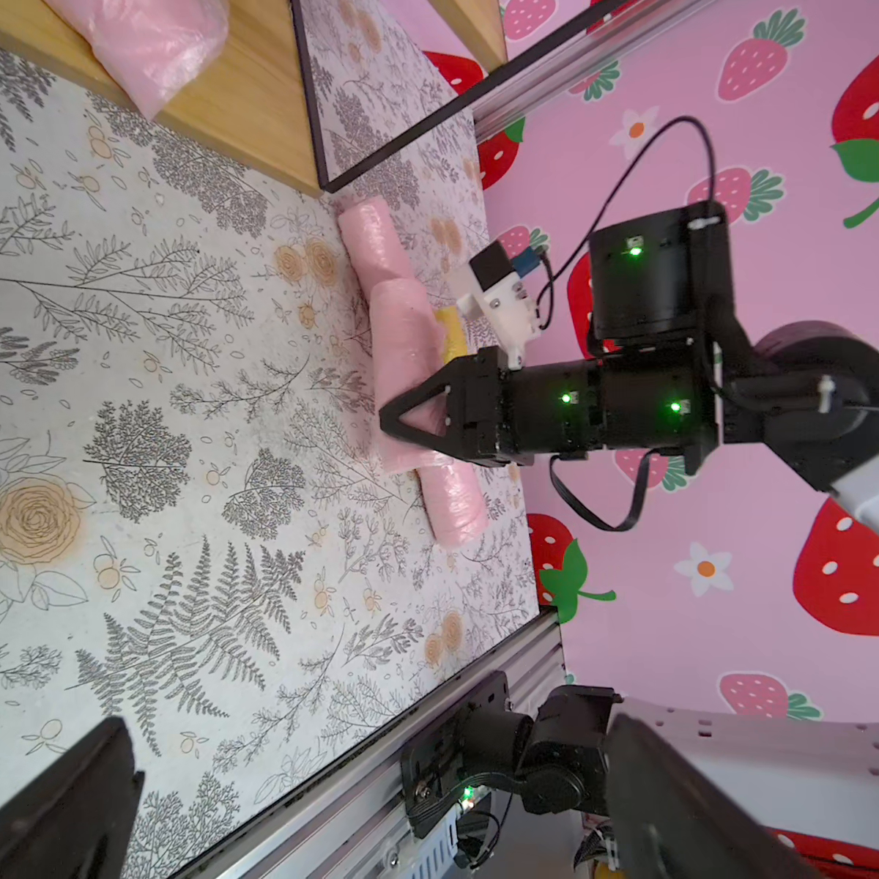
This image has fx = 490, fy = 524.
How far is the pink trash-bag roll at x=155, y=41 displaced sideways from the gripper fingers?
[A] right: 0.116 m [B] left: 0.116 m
B
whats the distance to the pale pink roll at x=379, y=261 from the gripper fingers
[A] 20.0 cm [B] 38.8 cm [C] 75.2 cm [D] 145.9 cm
B
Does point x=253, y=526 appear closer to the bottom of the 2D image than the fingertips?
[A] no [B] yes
A
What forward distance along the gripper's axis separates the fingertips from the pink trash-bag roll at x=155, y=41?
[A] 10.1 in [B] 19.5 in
A
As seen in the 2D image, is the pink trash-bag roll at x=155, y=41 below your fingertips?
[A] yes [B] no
B
